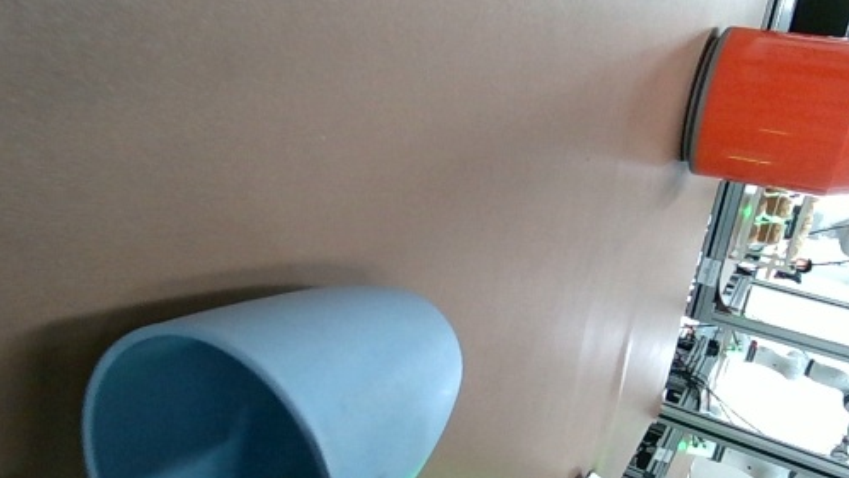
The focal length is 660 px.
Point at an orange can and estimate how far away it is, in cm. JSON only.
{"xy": [793, 111], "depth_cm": 72.2}
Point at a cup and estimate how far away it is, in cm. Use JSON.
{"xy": [317, 388], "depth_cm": 14.3}
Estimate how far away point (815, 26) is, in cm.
160.0
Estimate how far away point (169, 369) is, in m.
0.17
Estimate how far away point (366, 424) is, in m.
0.15
